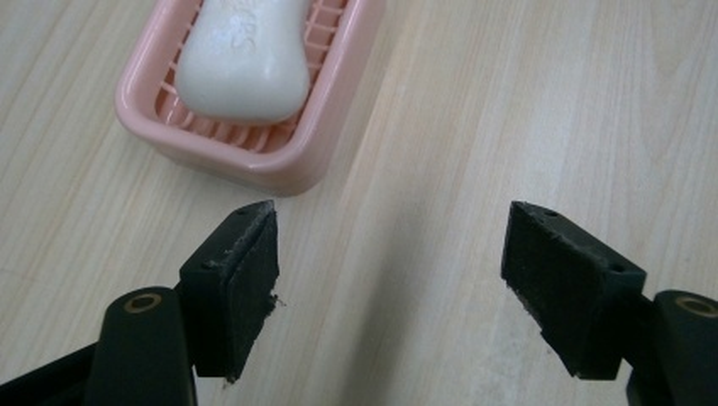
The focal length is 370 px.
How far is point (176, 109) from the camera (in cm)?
16.2
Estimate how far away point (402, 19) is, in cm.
18.2
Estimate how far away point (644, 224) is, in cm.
15.7
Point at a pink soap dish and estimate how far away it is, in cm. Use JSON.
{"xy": [273, 158], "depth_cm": 13.7}
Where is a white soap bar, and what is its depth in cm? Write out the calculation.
Location: (243, 71)
Edges: (180, 59), (306, 62)
Span in the image = sqrt((306 - 180)**2 + (62 - 59)**2) = 126 px
Real span ~ 4.5 cm
Depth = focal length * real span / span in the image = 370 * 4.5 / 126 = 13.2 cm
